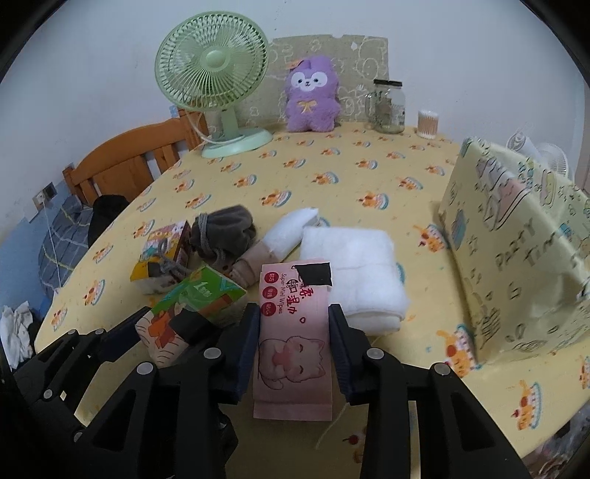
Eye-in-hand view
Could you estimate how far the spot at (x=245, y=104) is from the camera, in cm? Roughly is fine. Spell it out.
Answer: fifty-seven centimetres
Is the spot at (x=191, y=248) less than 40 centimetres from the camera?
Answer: yes
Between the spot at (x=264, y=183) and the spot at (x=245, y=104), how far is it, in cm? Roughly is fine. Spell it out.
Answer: forty-five centimetres
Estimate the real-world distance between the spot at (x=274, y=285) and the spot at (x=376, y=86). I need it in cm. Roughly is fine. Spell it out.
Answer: fifty-four centimetres
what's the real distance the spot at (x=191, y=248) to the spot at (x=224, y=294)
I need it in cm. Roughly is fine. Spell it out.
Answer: nine centimetres
